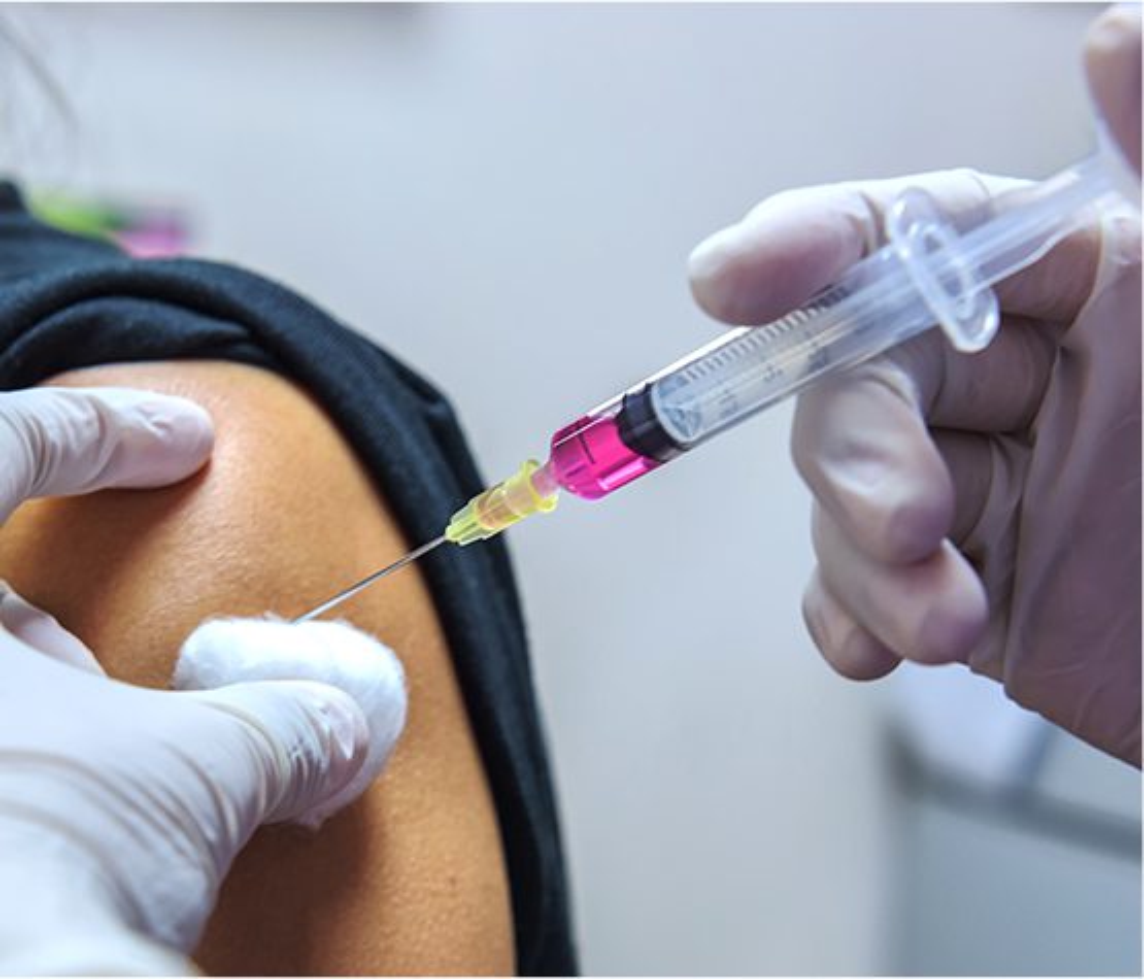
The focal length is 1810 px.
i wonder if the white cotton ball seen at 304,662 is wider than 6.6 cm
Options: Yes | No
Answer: No
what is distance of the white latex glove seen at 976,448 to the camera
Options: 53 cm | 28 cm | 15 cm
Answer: 28 cm
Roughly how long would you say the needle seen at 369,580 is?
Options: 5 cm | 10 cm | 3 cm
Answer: 3 cm
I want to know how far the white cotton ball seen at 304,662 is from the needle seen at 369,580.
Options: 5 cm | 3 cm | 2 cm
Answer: 2 cm
